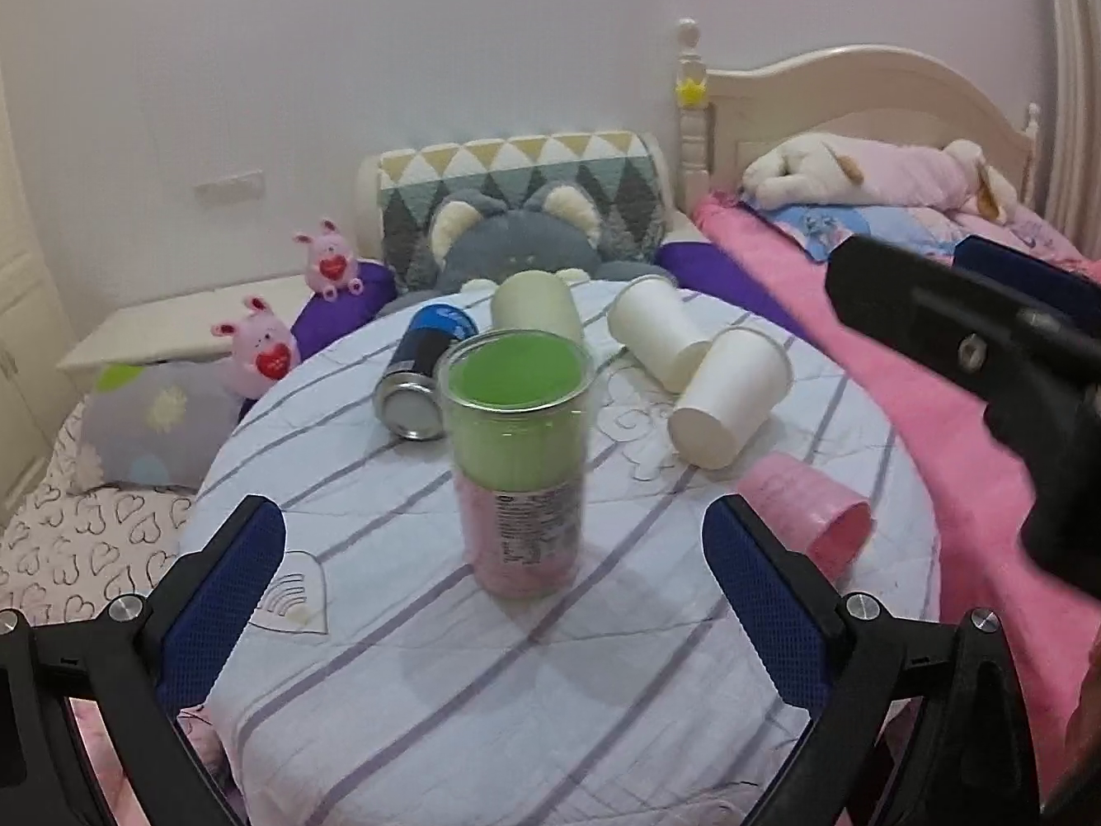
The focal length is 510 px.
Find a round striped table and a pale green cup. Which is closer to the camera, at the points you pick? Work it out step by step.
Round striped table: pixel (501, 718), depth ≈ 19.2 cm
Pale green cup: pixel (534, 304), depth ≈ 41.2 cm
Comparison: 19.2 < 41.2
Closer: round striped table
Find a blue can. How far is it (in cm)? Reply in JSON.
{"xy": [423, 363], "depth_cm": 36.5}
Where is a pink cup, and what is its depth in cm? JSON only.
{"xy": [807, 520], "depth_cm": 20.2}
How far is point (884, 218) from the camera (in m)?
0.944
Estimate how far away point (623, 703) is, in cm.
19.1
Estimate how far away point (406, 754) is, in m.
0.177
